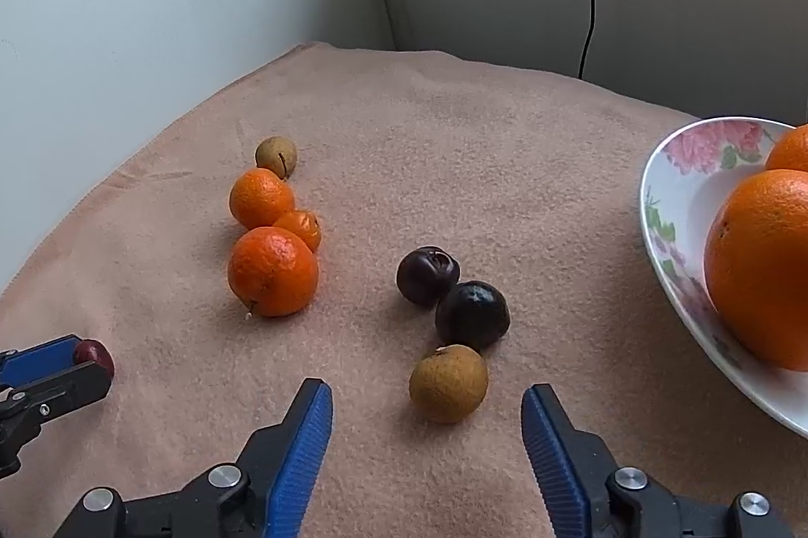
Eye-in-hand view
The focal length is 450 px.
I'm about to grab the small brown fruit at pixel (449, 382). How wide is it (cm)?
2.7 centimetres, roughly.
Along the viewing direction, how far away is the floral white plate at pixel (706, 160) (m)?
Roughly 0.177 metres.
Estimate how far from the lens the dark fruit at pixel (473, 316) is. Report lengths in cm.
It's roughly 15.4 centimetres from the lens.
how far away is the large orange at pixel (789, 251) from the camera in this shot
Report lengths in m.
Estimated at 0.093 metres.
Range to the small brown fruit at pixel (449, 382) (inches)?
It's roughly 5.4 inches from the lens.
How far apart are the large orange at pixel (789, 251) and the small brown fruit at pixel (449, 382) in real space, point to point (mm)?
It's about 112 millimetres.
